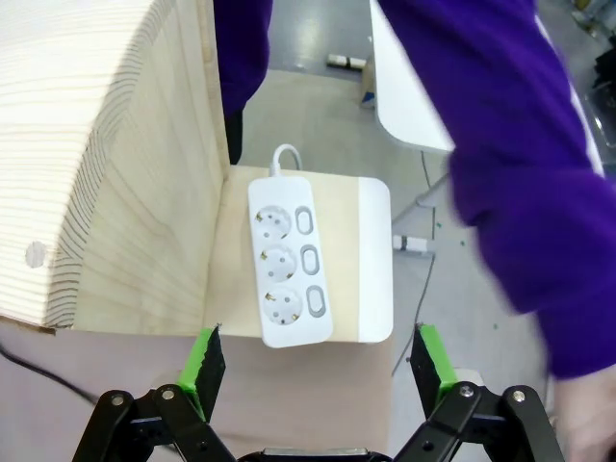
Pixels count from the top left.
narrower than 1 inch, the white power strip @ x=292, y=284? (Y/N)
N.
